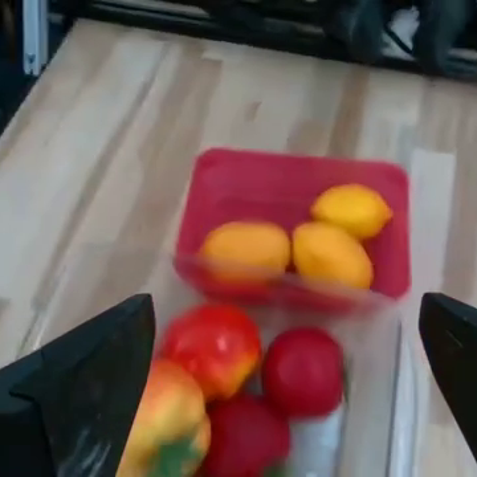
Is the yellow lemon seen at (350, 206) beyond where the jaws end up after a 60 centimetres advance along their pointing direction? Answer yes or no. No.
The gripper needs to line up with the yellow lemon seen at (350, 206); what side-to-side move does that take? Right 0.079 metres.
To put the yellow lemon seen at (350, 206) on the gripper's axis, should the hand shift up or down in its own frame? Down.
